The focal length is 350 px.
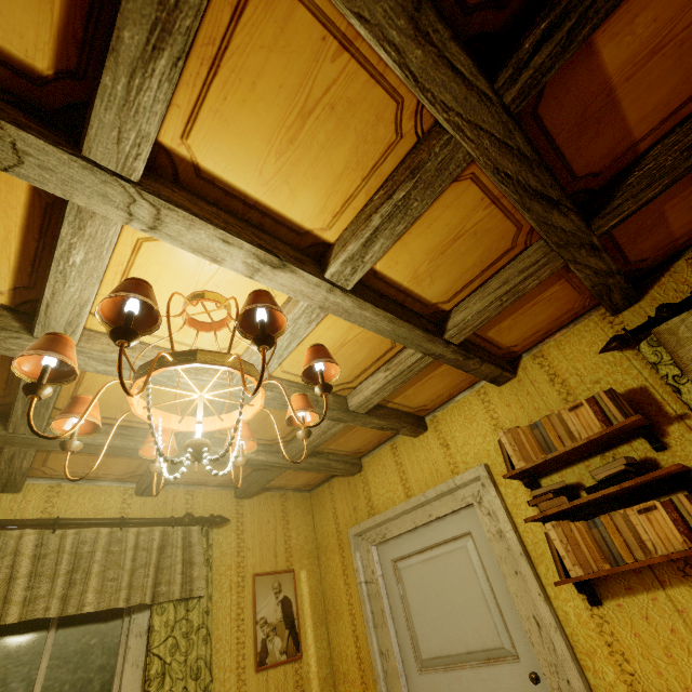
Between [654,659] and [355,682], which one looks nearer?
[654,659]

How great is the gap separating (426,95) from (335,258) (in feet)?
2.05

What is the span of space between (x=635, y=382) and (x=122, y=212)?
2579mm

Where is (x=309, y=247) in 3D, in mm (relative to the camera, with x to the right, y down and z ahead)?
(-153, -419, 1466)

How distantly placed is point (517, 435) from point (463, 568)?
3.55 feet

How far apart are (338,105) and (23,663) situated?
11.0 ft

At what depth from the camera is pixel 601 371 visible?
82.7 inches

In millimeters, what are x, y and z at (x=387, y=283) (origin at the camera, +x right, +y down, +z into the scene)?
(207, -308, 1717)

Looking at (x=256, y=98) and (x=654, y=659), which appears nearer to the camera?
(x=256, y=98)

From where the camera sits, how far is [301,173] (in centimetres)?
123

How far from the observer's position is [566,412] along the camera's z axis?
197cm

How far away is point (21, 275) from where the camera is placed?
1.31m

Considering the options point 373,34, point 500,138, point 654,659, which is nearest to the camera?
point 373,34

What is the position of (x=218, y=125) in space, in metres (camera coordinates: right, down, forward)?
(-0.39, -0.68, 1.07)

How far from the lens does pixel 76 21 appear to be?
2.77ft

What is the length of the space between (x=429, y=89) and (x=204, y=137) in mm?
695

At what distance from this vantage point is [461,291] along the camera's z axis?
1.87m

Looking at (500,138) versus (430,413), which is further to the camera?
(430,413)

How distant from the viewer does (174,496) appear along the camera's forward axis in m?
2.98

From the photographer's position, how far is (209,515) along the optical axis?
10.1ft

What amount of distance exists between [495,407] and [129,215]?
245 cm

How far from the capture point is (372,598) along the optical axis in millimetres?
2867

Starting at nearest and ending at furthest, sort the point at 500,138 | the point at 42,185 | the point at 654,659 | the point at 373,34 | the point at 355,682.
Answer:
the point at 373,34 < the point at 42,185 < the point at 500,138 < the point at 654,659 < the point at 355,682
